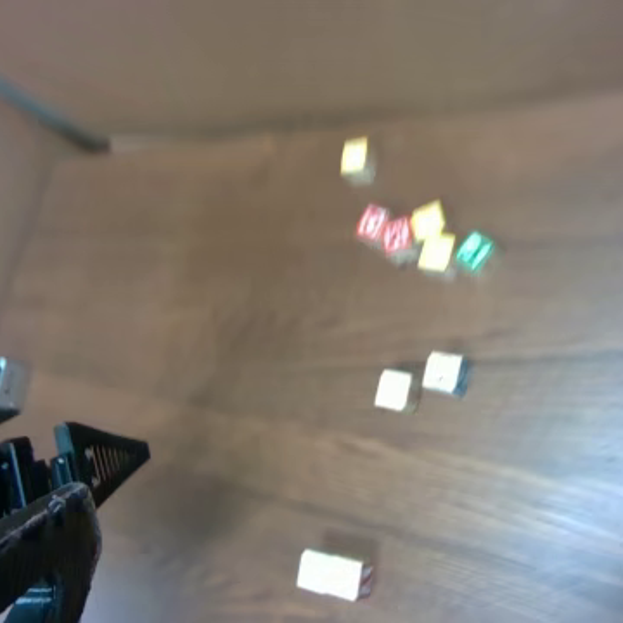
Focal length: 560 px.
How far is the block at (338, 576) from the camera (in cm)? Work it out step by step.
Real size ~ 6.6 cm
Endpoints: (300, 568), (371, 584)
Size in the image = sqrt((371 - 300)**2 + (584 - 568)**2) = 73 px
Depth = focal length * real size / size in the image = 560 * 6.6 / 73 = 50.6 cm
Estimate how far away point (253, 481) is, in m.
0.600
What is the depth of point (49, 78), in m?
0.802
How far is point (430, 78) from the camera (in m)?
0.593
